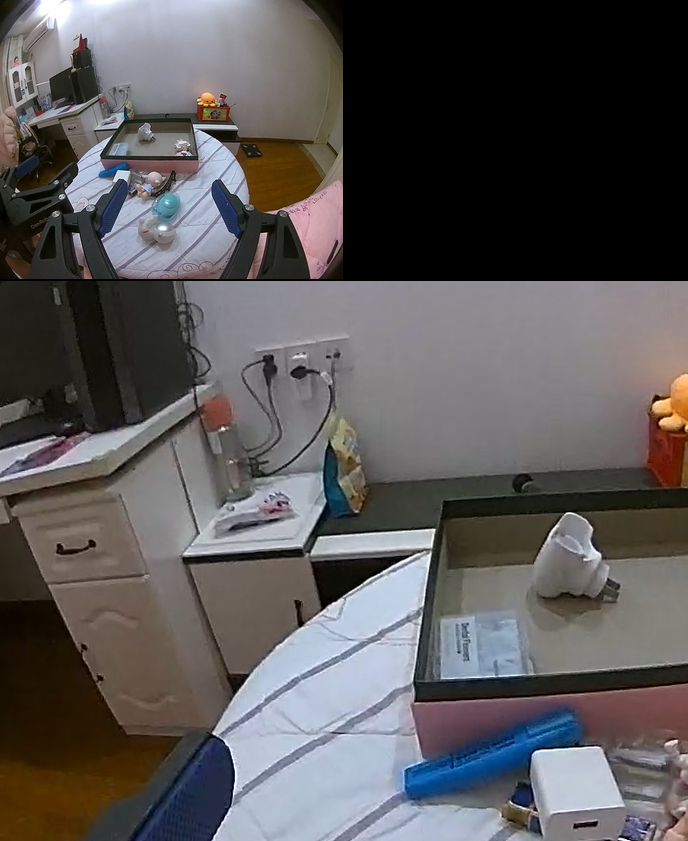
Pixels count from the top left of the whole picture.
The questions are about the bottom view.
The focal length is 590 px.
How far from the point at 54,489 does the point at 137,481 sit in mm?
185

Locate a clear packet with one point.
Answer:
[481,646]

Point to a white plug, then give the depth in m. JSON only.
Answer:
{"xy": [569, 561], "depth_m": 0.413}

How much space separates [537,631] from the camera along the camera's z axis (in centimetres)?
41.6

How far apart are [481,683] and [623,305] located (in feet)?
4.126

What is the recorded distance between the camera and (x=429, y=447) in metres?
1.486

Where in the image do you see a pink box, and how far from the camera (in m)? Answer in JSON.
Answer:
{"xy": [640, 699], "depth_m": 0.290}

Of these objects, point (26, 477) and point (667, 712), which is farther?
point (26, 477)

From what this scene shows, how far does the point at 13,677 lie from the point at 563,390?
194.4cm

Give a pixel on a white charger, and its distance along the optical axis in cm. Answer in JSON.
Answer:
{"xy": [576, 798], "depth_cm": 24.9}

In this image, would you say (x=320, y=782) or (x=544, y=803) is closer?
(x=544, y=803)

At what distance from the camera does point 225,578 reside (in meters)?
1.334

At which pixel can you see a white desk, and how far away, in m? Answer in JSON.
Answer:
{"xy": [35, 497], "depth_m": 1.136}

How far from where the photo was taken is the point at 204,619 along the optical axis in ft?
4.614

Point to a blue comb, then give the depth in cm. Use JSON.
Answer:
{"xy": [488, 766], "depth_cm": 29.9}

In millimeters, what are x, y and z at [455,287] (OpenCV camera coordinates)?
(239, -644, 1274)

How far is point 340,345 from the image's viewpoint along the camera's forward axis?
140.4 centimetres

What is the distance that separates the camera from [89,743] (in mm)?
1473

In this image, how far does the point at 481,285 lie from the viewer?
4.136ft

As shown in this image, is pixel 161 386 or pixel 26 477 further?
pixel 161 386

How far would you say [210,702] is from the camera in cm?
140.5

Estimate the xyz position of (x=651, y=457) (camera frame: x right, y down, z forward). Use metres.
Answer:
(0.768, -0.268, 1.342)

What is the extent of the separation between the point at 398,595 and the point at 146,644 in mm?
949
